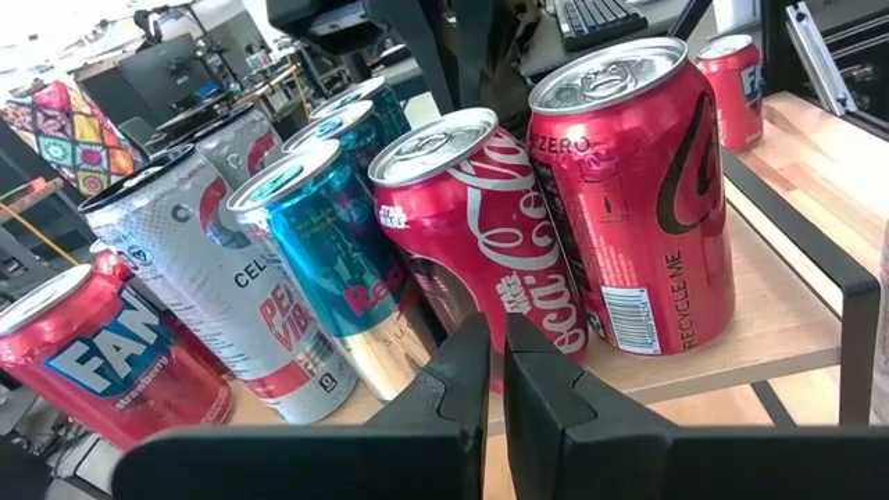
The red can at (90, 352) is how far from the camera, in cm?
22.7 cm
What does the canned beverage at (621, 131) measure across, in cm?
6.1 cm
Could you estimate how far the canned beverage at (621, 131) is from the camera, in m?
0.139 m
